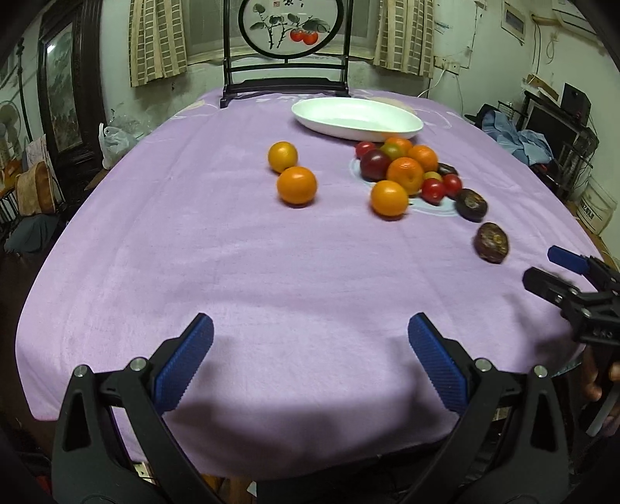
Which border of the frame, left or right, lies nearest the dark fruit at (470,205)? Right
Tracing a straight line with your finger from the orange at (295,186) toward the dark fruit at (470,205), do you move right or left? Right
